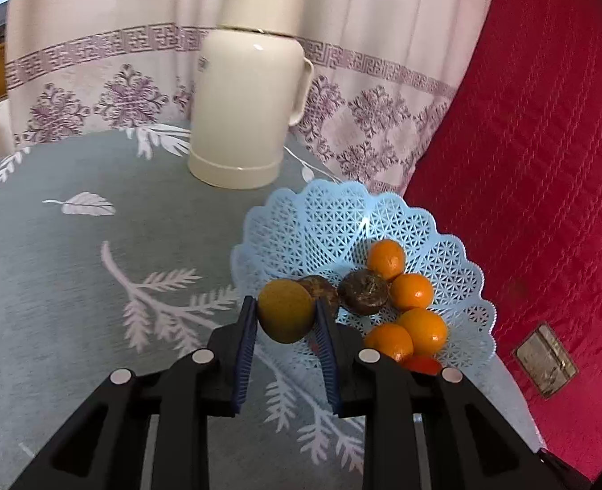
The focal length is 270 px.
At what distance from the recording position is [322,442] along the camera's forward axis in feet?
0.462

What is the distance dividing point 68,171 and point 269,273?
30.6 cm

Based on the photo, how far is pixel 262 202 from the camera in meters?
0.303

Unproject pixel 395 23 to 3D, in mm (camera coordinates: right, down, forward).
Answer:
(243, -535, 477)

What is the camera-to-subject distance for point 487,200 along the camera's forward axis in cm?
77.0

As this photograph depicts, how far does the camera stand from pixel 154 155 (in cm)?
32.8

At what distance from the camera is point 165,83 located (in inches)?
14.66

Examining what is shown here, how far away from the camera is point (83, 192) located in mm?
237

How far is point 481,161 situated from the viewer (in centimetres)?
77.3

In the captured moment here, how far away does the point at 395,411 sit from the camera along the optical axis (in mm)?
56

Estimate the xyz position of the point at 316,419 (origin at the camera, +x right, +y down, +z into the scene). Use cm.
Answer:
(1.2, 11.3, 15.3)

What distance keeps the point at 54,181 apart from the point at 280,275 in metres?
0.311

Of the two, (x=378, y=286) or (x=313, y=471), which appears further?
(x=378, y=286)

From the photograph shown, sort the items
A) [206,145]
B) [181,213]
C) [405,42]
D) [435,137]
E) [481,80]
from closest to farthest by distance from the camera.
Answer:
[181,213]
[206,145]
[405,42]
[481,80]
[435,137]

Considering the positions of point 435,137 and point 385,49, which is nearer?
point 385,49

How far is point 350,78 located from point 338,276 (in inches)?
22.53

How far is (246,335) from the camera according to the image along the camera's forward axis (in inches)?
3.63

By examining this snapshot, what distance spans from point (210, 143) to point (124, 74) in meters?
0.275

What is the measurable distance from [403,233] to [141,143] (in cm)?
36.8

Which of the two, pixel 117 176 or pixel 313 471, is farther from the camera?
pixel 117 176

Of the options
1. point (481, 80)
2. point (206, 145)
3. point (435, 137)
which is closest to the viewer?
point (206, 145)

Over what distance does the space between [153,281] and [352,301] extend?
15.7cm

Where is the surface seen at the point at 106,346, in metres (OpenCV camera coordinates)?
(-0.134, 0.072, 0.145)
